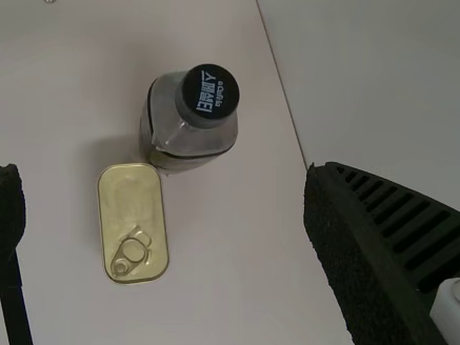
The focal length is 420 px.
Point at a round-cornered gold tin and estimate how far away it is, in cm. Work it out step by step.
Position in the image: (128, 188)
Endpoints: (125, 164), (138, 282)
Apparent size = √((138 - 125)² + (282 - 164)²) = 119 px
Physical size ≈ 10.0 cm
Depth = focal length · physical size / apparent size = 420 · 10.0 / 119 = 35.3 cm
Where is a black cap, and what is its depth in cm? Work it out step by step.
Position in the image: (208, 88)
Endpoints: (206, 128), (212, 64)
Apparent size = √((212 - 206)² + (128 - 64)²) = 64 px
Physical size ≈ 4.2 cm
Depth = focal length · physical size / apparent size = 420 · 4.2 / 64 = 27.6 cm
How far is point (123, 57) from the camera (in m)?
0.428
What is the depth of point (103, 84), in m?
0.418
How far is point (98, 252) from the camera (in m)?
0.385
